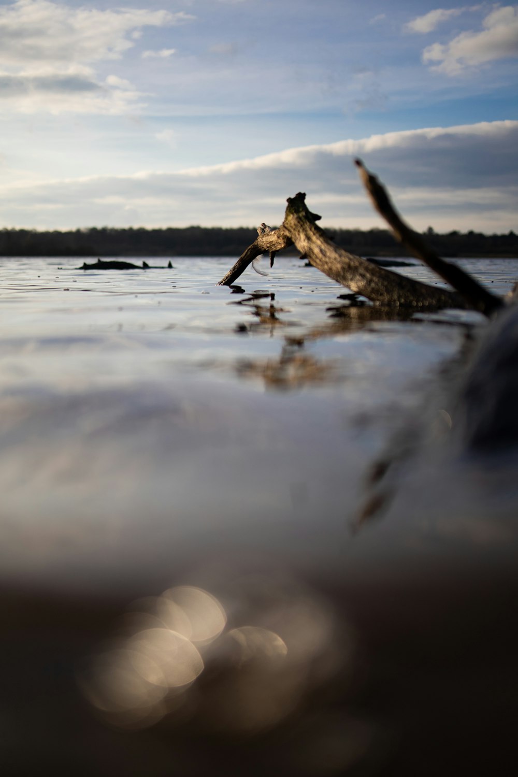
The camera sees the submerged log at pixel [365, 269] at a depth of 3.51 meters.
